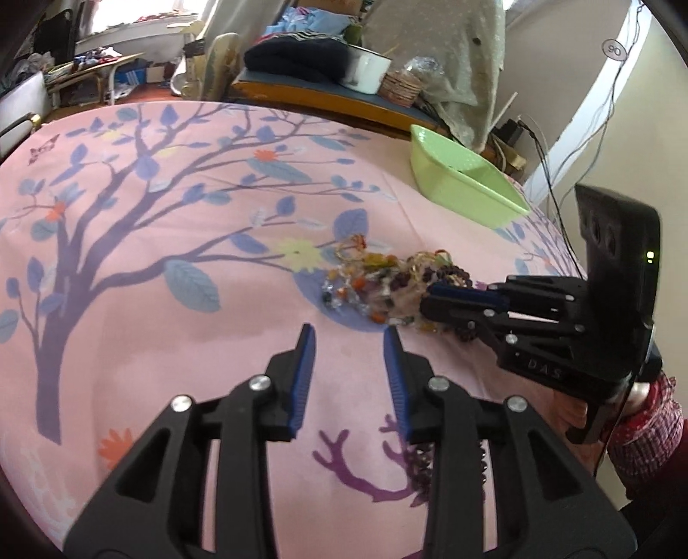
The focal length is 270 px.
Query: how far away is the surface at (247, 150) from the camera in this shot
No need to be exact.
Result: around 24 centimeters
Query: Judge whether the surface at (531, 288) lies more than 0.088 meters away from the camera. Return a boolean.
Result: true
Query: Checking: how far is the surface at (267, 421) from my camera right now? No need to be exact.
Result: around 6 centimeters
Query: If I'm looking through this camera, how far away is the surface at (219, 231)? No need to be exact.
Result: around 17 centimeters
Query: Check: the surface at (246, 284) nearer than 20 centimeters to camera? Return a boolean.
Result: true
